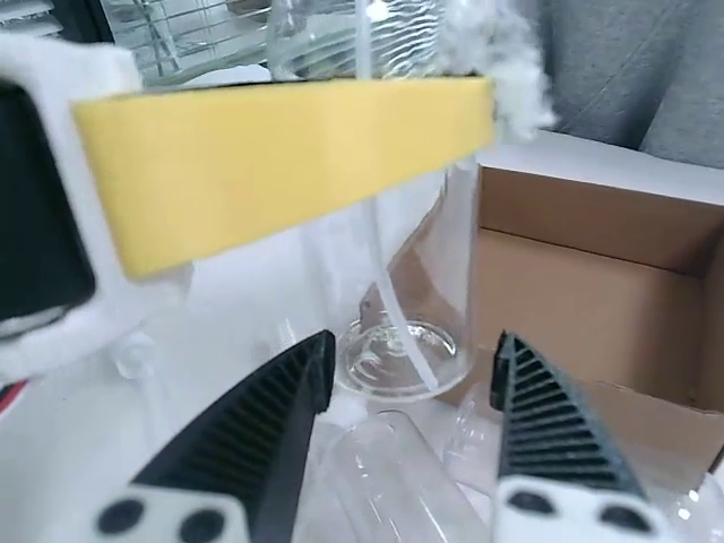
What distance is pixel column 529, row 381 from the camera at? The camera is 10.5 cm from pixel column 529, row 381.
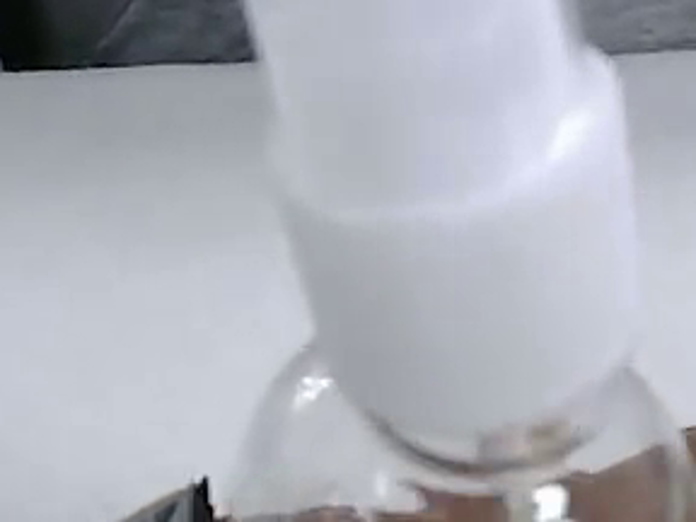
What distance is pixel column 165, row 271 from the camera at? The camera is 24.5 cm from pixel column 165, row 271.
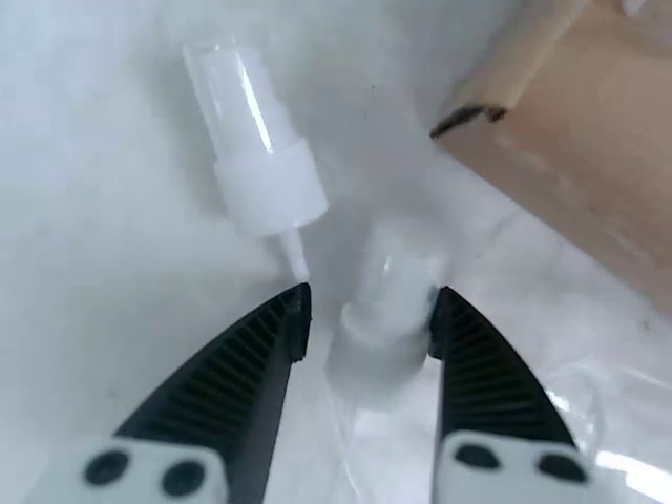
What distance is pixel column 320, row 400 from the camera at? The camera is 14.2 cm from pixel column 320, row 400.
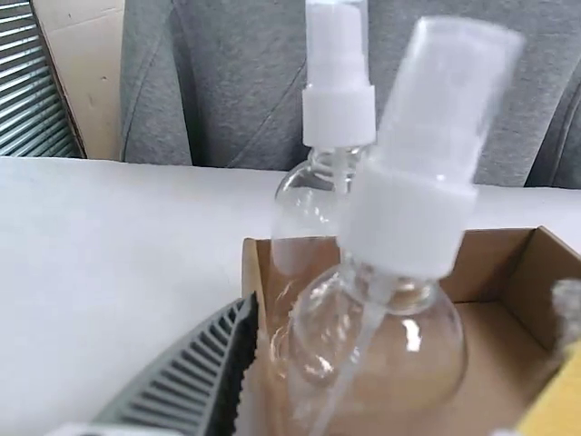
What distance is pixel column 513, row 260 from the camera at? The camera is 21.8 cm from pixel column 513, row 260.
